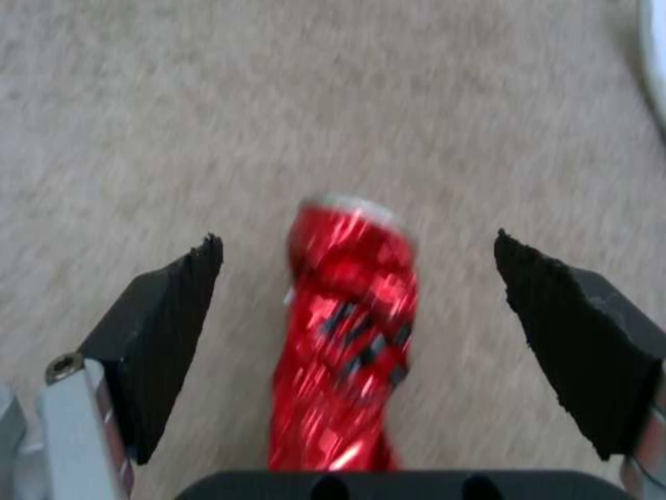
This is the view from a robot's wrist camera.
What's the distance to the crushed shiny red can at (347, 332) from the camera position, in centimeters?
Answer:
Around 11.9 cm
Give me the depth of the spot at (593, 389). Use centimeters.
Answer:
Around 8.4 cm
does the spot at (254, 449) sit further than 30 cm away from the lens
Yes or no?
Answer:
No
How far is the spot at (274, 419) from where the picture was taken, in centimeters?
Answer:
Around 10.8 cm
